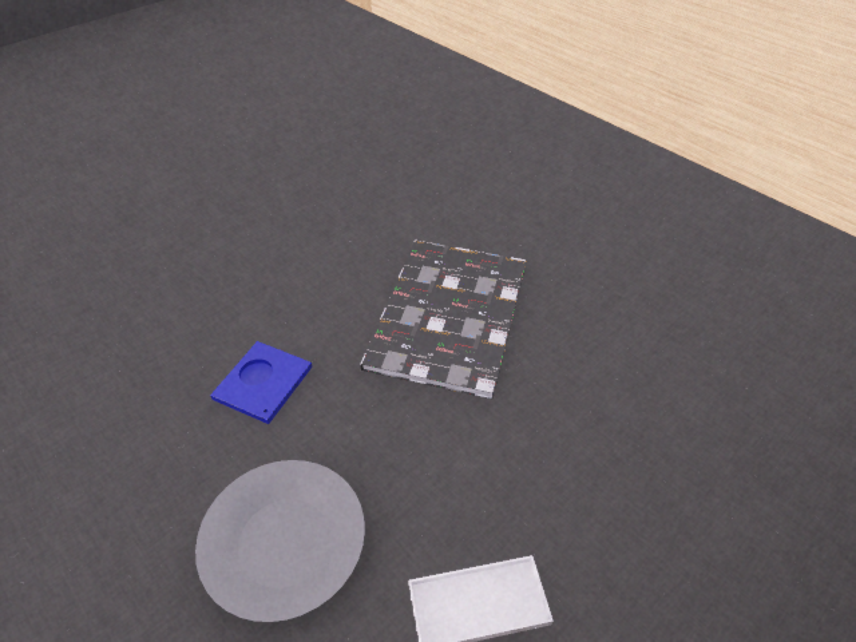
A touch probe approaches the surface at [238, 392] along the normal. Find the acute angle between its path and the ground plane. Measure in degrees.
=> approximately 90°
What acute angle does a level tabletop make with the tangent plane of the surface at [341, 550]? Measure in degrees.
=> approximately 29°
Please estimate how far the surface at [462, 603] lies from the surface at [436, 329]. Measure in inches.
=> approximately 12 inches
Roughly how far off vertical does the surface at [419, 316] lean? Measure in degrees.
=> approximately 90°
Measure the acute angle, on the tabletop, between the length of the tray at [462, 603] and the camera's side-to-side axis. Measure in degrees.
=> approximately 11°
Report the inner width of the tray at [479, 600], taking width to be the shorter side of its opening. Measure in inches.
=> approximately 2 inches
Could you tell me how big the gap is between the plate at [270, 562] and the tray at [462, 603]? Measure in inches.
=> approximately 2 inches
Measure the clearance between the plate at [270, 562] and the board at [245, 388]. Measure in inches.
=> approximately 2 inches
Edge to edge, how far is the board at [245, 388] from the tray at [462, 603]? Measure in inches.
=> approximately 9 inches
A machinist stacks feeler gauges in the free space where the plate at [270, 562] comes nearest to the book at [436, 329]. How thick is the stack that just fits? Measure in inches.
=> approximately 5 inches
